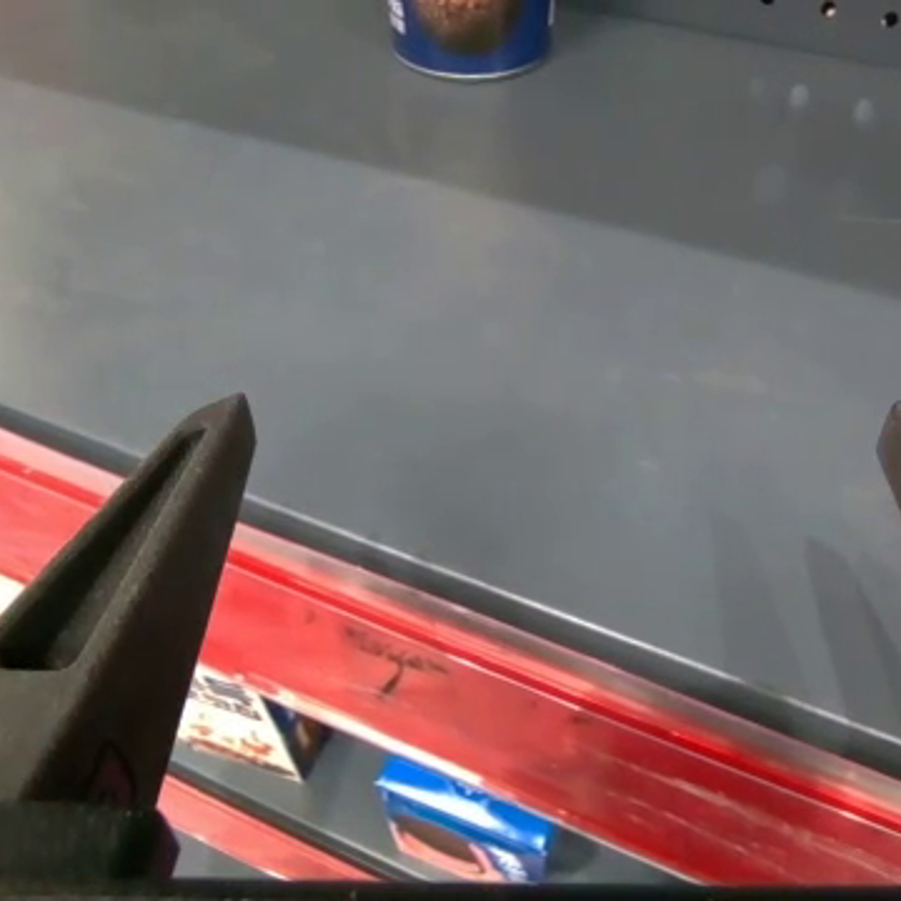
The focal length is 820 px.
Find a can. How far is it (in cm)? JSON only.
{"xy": [459, 48], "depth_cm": 28.2}
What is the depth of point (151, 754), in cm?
8.6
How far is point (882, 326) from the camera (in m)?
0.205
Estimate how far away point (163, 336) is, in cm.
20.5
